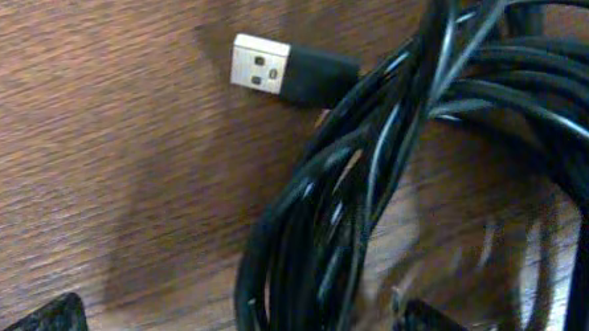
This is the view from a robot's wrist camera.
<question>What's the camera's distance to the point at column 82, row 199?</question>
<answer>~10.4 cm</answer>
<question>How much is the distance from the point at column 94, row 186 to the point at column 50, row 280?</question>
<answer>~2.6 cm</answer>
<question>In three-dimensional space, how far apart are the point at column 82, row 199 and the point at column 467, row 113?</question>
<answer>~9.9 cm</answer>
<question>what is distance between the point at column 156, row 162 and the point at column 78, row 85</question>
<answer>~2.8 cm</answer>
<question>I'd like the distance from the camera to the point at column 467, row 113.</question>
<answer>~11.2 cm</answer>
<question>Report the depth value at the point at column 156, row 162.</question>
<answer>~10.6 cm</answer>
